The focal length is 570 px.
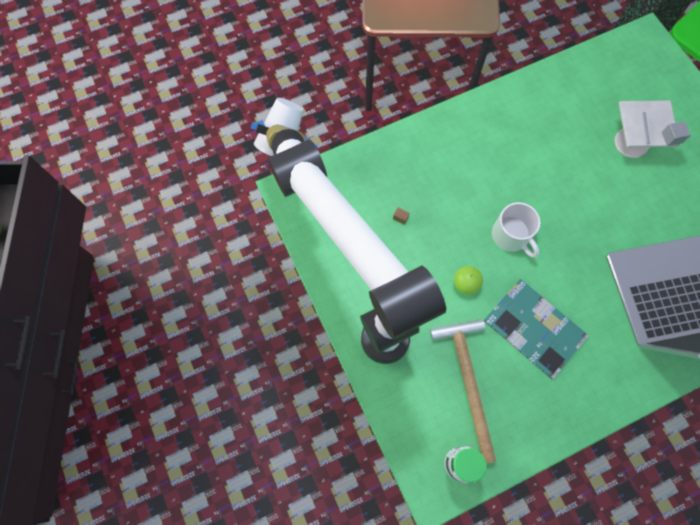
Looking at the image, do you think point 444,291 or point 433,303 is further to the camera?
point 444,291

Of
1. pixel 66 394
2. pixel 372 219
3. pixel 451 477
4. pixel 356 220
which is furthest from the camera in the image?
pixel 66 394

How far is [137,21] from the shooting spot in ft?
7.875

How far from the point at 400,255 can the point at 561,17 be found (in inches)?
67.04

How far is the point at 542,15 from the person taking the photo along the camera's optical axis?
239.6 centimetres

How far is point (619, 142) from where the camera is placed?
4.351 feet

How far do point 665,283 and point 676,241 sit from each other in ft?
0.334

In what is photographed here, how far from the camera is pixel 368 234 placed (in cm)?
86.5

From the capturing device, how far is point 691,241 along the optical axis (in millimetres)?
1245

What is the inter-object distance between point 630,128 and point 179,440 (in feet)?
5.205

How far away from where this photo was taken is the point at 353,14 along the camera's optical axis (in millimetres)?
2404

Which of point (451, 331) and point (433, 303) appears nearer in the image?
point (433, 303)

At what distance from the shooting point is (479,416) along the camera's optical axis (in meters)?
1.120

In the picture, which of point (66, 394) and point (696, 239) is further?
point (66, 394)

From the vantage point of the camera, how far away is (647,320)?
119.1cm

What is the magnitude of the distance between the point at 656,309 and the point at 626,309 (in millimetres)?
61

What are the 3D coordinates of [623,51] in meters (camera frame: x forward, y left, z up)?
(1.414, -0.674, 0.521)

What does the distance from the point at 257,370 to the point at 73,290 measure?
26.27 inches

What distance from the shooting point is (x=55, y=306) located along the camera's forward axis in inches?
57.36

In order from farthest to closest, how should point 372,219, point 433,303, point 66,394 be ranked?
point 66,394, point 372,219, point 433,303

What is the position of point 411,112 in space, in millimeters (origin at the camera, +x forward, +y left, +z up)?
(2254, -243, 590)

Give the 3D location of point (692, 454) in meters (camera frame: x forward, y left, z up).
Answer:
(1.850, -1.105, -0.620)

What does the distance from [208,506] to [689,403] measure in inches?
63.14
